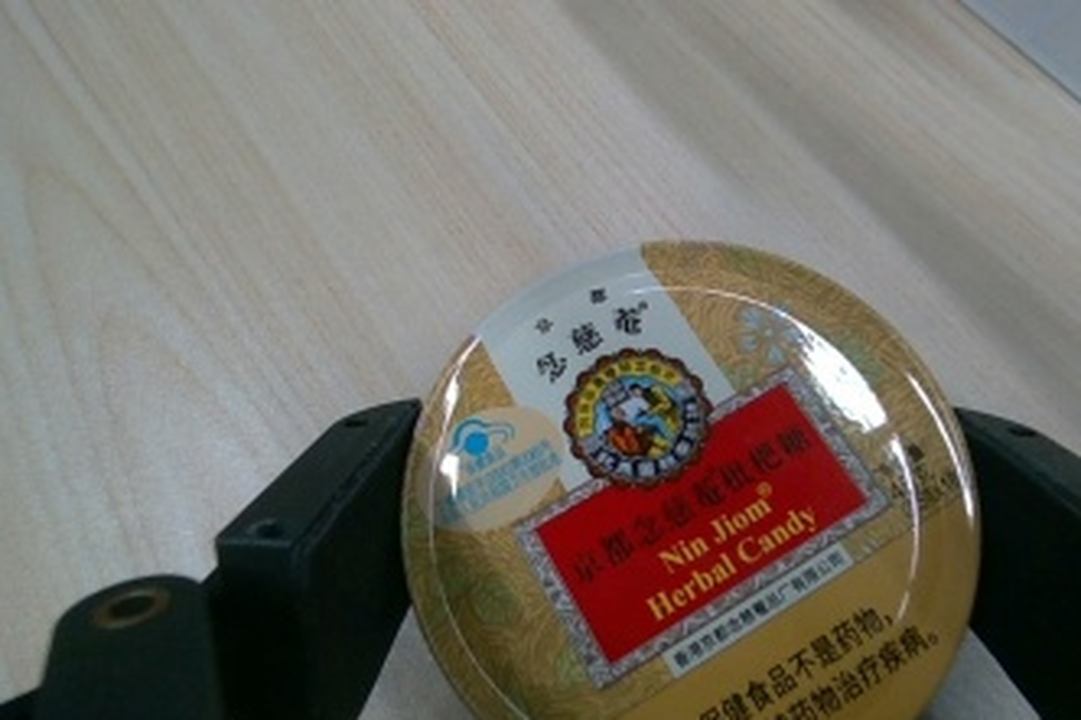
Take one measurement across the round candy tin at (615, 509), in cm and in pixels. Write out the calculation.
True size ≈ 5.8 cm
Opposite edges: (405, 509), (975, 509)
Size in the image = 975 - 405 = 570 px
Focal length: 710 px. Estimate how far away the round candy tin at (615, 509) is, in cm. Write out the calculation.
Distance = focal length × true size / size in the image = 710 × 5.8 / 570 = 7.2 cm
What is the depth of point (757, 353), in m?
0.077
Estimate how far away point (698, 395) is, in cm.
7.6
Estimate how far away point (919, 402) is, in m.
0.075
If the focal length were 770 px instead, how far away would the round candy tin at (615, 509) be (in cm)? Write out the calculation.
Distance = focal length × true size / size in the image = 770 × 5.8 / 570 = 7.8 cm
